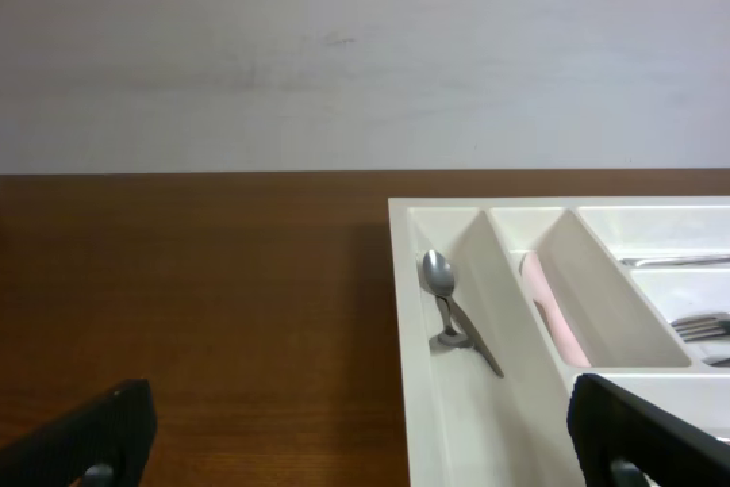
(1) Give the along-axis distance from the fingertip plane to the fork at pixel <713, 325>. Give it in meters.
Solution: Approx. 0.198 meters.
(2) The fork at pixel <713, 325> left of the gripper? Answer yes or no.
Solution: No
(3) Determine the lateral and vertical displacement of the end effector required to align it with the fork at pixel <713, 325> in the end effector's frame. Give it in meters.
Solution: 0.263 meters to the right / 0.127 meters down.
